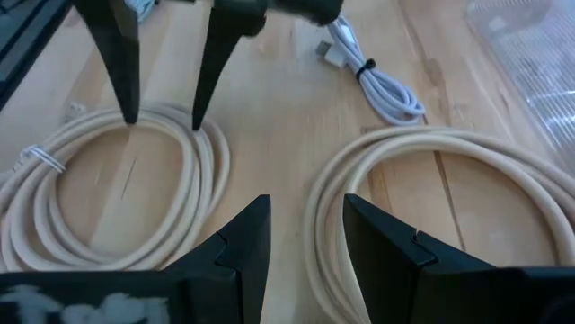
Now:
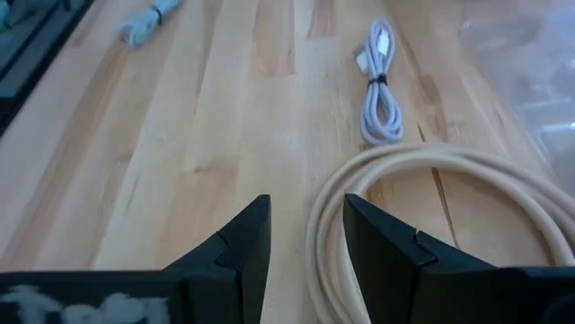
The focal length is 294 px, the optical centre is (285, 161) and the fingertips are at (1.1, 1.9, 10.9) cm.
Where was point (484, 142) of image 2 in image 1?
[488, 125]
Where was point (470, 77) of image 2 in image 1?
[476, 61]
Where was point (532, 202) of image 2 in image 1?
[534, 184]
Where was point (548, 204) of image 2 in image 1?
[550, 186]
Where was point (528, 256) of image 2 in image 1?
[530, 241]
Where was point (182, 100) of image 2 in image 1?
[181, 80]
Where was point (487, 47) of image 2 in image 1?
[494, 31]
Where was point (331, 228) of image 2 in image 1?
[330, 212]
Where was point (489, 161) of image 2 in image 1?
[492, 144]
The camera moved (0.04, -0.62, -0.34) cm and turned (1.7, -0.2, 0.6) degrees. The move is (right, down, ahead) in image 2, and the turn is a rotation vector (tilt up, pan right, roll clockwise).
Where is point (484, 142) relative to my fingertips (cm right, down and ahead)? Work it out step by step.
Match in image 1: (488, 125)
Lens distortion: small
With the camera's turn undone = (488, 125) rotated by (-1.7, 0.2, -0.6) degrees = (489, 132)
Shift in y = 132 - 142 = -10 px
Pixels from centre = 132 - 161 = -29 px
Depth = (focal length * move down - pixels from centre * move ahead) / shift = (294 * (-0.62) - (-29) * (-0.34)) / (-10) = (-182.28 - 9.86) / (-10) = -192.14 / (-10) = 19.2 cm
Right of the camera: about 13.2 cm
Down from the camera: about -1.2 cm
Offset = (right, down, depth) - fingertips = (13.2, -1.2, 19.2) - (1.1, 1.9, 10.9) = (12.1, -3.1, 8.3) cm
If I closed now, would that point be between the fingertips? no
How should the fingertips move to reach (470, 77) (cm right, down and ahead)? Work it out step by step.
Match in image 1: (476, 61)
Lens distortion: small
With the camera's turn undone = (476, 61) rotated by (-1.7, 0.2, -0.6) degrees = (475, 68)
Shift in y = 68 - 77 = -9 px, too small to triangulate
Estimated depth: about 22.6 cm
Right of the camera: about 14.4 cm
Down from the camera: about -6.5 cm
Offset = (right, down, depth) - fingertips = (14.4, -6.5, 22.6) - (1.1, 1.9, 10.9) = (13.3, -8.4, 11.7) cm
If I closed now, would that point be between the fingertips? no
